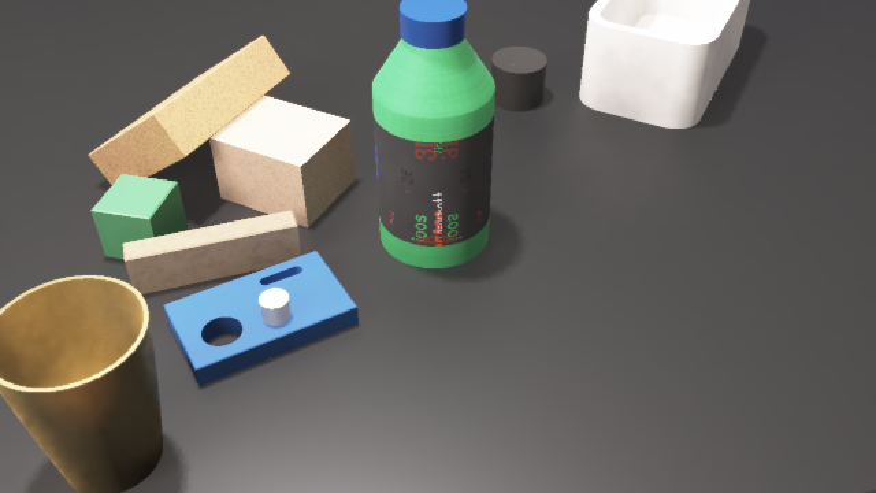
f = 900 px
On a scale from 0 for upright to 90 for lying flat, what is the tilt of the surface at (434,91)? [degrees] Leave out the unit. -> 32
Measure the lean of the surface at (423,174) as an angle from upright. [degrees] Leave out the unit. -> 0
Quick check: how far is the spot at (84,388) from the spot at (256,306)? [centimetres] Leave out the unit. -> 12.4
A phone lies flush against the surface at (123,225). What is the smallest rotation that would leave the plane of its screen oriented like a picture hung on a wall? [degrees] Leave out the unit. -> 0
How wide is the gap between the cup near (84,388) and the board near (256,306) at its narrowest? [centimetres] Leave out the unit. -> 2.5
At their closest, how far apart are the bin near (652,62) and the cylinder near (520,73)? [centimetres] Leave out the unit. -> 2.4
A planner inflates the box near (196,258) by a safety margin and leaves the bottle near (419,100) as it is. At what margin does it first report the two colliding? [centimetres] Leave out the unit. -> 4.3
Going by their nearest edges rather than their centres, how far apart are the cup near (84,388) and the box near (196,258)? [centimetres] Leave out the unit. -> 7.2
